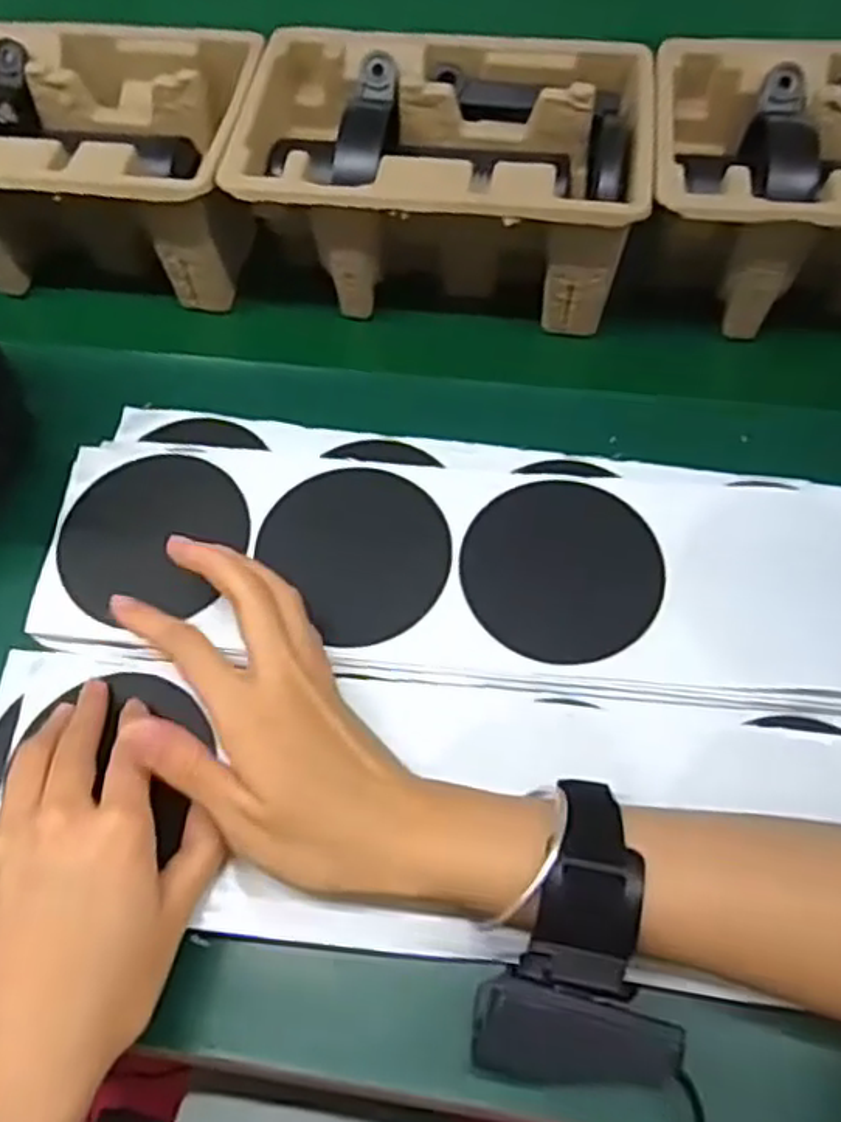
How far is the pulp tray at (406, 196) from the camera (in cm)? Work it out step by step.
Endpoints: (216, 182), (653, 182)
Actual size ~ 25.9 cm
Size in pixels = 653 - 216 = 437 px
Focal length ~ 900 px
Distance = focal length * actual size / size in pixels = 900 * 25.9 / 437 = 53.3 cm
